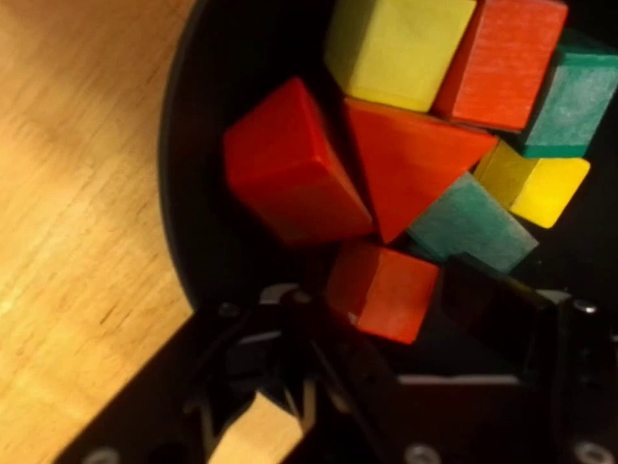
> Depth-wise, the point at (109, 443) or the point at (483, 173): which comes first?
the point at (109, 443)
> Would you say the point at (291, 205) or the point at (403, 423) is farther from the camera?
the point at (291, 205)
> what depth is the point at (99, 431) at
No need to be exact. Say it as you would aloud.
eight centimetres
> Quick sanity check: the point at (81, 169) more than 29 centimetres out from the camera?
no
> Distance, the point at (483, 173) to the point at (109, 443)? No need to be exact. Say it as you would aloud.
fourteen centimetres
> Is the point at (152, 430) out past 14 centimetres from the camera?
no
> How far would I have to move to get from the point at (81, 169) to the point at (99, 431) in a straight line? No need to be exact. Say it as you would aloud.
twelve centimetres
> how far the point at (403, 423) from the point at (152, 430)
No need to be exact. Say it as you would aloud.
four centimetres
